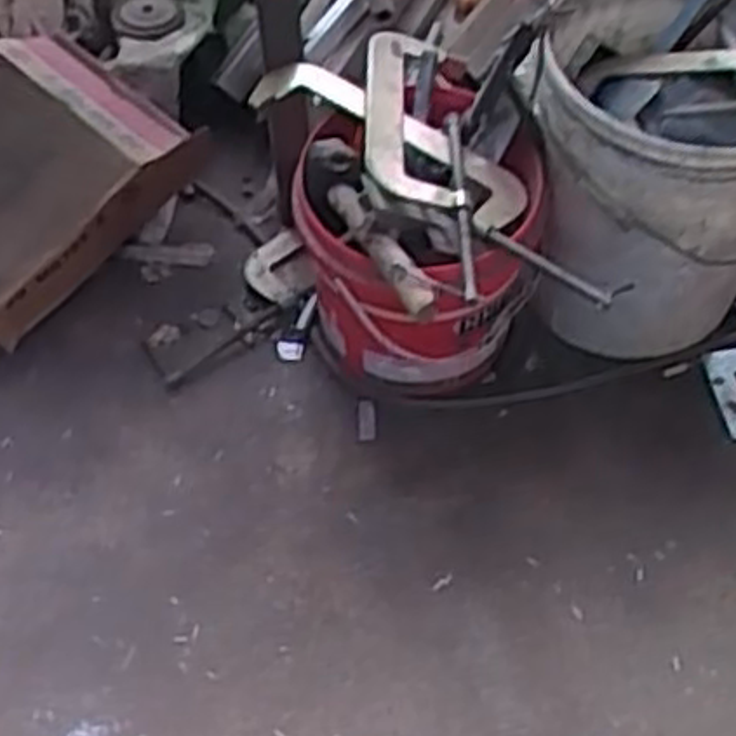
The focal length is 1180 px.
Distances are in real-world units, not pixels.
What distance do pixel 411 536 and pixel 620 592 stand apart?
9.63 inches

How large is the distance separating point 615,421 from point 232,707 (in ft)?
1.996

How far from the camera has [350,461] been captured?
4.682 feet

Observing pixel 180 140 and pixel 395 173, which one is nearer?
pixel 395 173

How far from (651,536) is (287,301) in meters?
0.554

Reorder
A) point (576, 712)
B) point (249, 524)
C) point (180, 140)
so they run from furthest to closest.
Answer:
1. point (180, 140)
2. point (249, 524)
3. point (576, 712)

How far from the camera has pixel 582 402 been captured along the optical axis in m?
1.527

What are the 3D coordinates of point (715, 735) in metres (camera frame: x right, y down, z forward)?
(0.367, 0.388, 1.249)

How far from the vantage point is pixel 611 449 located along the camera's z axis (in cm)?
148.8

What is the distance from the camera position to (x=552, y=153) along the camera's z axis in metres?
1.359

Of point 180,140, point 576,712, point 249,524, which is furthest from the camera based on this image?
point 180,140

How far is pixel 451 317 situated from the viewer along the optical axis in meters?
1.343

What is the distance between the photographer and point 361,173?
1.273 m

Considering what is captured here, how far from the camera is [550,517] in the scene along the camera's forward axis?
1.419 metres

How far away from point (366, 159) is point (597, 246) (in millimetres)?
294

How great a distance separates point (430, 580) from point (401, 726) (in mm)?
180

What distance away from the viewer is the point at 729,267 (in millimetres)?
1418

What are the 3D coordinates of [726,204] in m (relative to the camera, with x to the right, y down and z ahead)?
(0.384, -0.175, 1.291)

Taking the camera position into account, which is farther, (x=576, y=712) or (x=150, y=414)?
(x=150, y=414)

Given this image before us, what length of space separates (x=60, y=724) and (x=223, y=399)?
464mm

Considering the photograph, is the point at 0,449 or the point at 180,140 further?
the point at 180,140

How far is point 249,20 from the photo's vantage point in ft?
6.583

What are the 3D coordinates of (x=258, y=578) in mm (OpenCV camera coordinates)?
(-126, 242, 1337)
